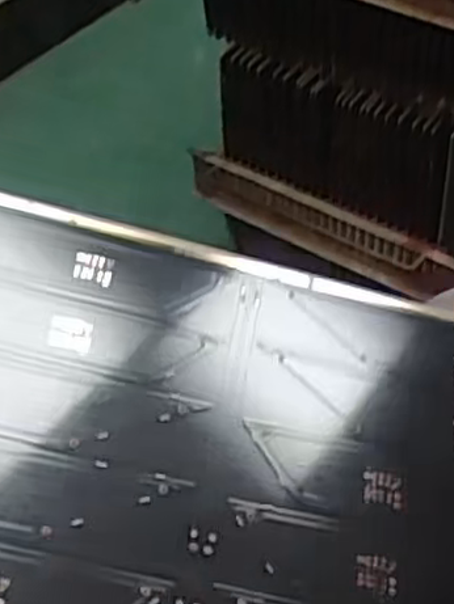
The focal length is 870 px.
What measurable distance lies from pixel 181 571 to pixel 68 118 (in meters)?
1.392

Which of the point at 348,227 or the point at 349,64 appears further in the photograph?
the point at 348,227

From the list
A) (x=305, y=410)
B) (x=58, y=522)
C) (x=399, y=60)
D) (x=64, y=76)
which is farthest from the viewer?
(x=64, y=76)

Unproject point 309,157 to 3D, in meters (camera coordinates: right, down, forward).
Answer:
(0.099, -0.175, 1.047)

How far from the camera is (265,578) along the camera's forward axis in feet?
1.126

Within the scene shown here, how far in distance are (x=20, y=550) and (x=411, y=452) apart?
0.552 feet

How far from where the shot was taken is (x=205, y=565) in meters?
0.341

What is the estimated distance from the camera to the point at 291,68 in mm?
977

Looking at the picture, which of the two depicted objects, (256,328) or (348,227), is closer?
(256,328)

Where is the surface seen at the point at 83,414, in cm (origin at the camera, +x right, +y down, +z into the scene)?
(-5.7, 4.5, 36.5)

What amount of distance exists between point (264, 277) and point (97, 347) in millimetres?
88

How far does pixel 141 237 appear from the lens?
0.412 metres

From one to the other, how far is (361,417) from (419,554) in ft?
0.209

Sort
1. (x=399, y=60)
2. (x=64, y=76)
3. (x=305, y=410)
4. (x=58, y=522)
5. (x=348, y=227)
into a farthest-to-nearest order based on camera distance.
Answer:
(x=64, y=76), (x=348, y=227), (x=399, y=60), (x=305, y=410), (x=58, y=522)

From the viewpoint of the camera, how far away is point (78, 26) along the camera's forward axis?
170.4 centimetres

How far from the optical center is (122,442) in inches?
14.25

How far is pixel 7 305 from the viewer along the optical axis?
0.388 m

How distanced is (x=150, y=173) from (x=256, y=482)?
1.028m

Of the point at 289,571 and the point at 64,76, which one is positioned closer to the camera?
the point at 289,571

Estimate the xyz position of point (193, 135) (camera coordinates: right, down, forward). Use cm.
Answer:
(-5.5, -27.5, 144.4)

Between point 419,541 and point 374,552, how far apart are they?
0.021 metres

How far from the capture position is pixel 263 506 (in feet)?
1.181

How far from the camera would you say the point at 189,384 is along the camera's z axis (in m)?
0.382
